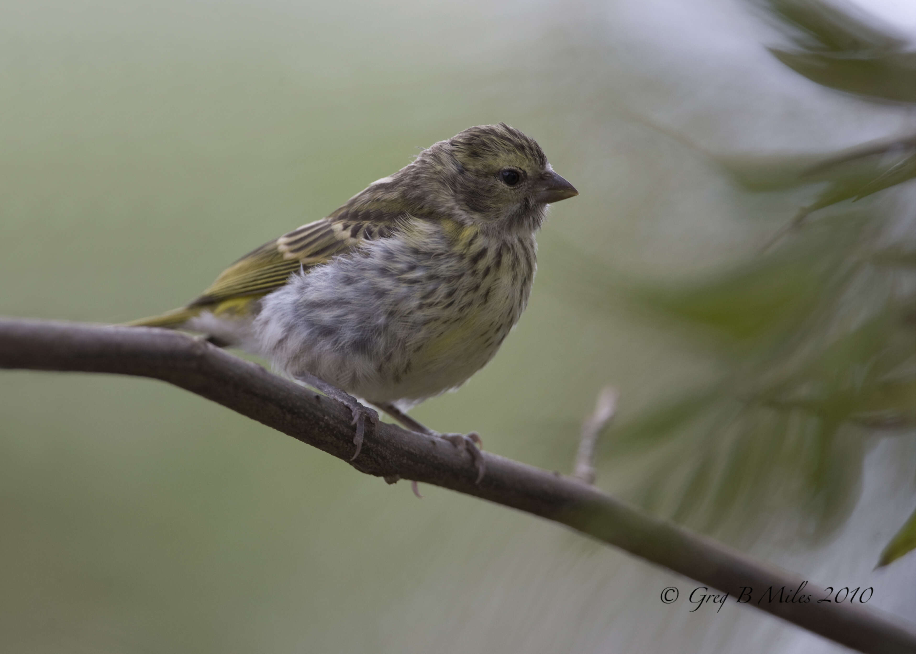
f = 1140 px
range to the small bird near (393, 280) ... 23.8 cm
